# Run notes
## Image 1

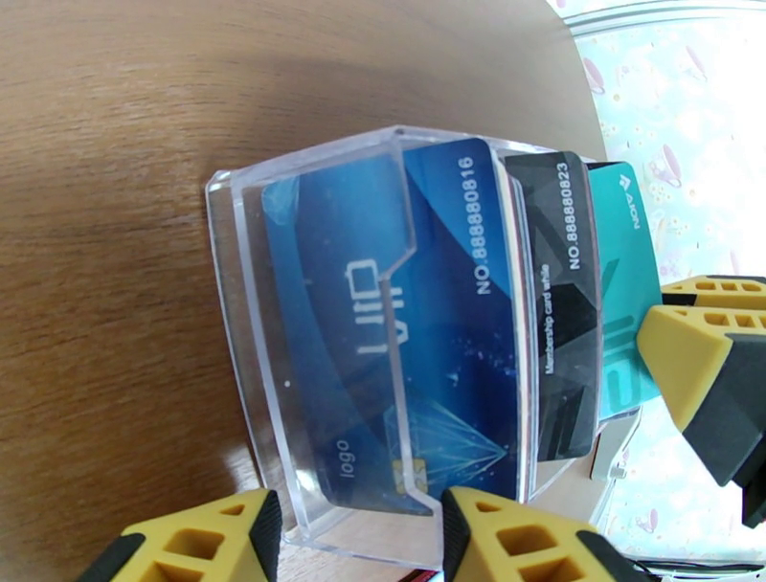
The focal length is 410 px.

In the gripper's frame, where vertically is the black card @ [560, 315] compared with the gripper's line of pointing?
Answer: 0.042 m up
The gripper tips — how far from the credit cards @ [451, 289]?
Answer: 0.056 m
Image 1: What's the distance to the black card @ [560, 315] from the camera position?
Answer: 0.086 m
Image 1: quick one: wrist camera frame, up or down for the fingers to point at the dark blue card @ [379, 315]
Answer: up
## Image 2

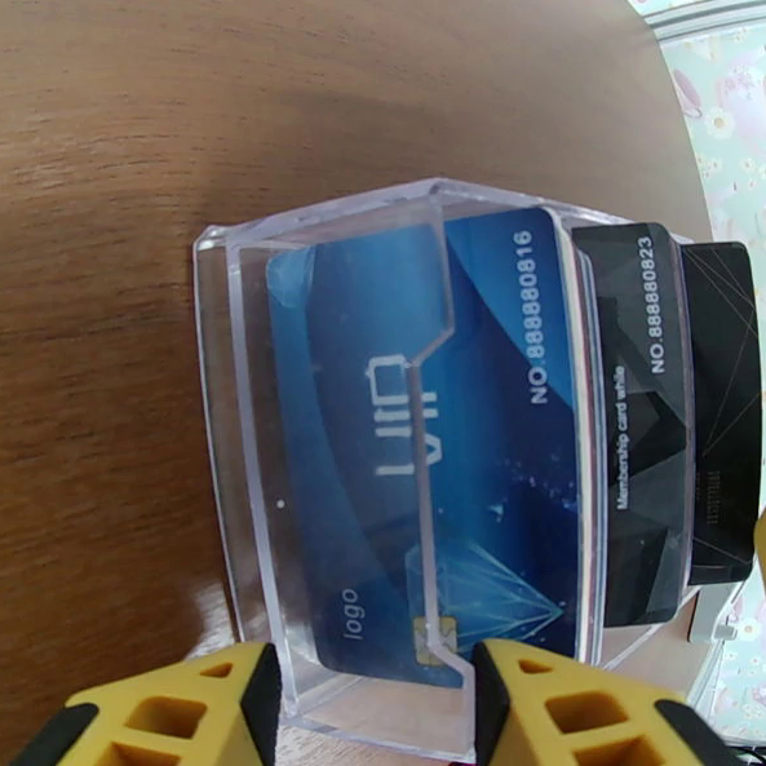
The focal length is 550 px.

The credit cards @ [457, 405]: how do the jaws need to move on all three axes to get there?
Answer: 0.008 m to the right, then 0.047 m up, then 0.010 m forward
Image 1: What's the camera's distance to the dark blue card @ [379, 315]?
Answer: 0.077 m
